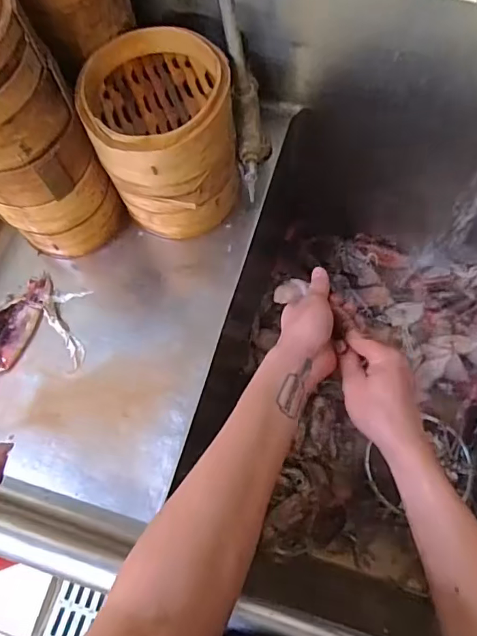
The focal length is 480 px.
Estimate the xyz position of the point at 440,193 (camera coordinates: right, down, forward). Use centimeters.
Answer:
(41.0, -25.4, 97.7)

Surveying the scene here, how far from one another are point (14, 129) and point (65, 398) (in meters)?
0.31

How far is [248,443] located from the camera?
1.305 ft

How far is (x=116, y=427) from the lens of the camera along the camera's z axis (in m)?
0.57

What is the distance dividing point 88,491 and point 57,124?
0.40 meters

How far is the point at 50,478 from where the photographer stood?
0.56m

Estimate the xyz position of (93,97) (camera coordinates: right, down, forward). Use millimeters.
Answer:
(-159, -241, 526)

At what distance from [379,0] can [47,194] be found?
1.443 ft

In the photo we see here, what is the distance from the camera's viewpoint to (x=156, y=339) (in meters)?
0.60

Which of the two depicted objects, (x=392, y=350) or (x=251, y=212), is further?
(x=251, y=212)

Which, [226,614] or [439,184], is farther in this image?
[439,184]

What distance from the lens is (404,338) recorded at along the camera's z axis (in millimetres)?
905

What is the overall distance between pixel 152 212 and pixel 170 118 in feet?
0.40

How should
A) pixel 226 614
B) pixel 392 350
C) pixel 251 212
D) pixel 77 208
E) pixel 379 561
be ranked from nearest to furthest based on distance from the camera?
pixel 226 614 → pixel 392 350 → pixel 77 208 → pixel 251 212 → pixel 379 561

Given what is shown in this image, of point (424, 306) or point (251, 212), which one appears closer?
point (251, 212)

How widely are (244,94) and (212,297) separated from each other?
0.824 ft

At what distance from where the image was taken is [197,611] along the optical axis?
0.31 metres

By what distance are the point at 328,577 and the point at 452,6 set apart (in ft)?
2.64

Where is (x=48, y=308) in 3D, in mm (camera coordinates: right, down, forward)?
(-243, -13, 617)

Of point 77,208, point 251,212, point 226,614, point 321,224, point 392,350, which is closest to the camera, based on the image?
point 226,614

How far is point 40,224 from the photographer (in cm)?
57.1

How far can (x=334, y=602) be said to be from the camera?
0.75m

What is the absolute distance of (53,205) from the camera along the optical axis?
1.817ft
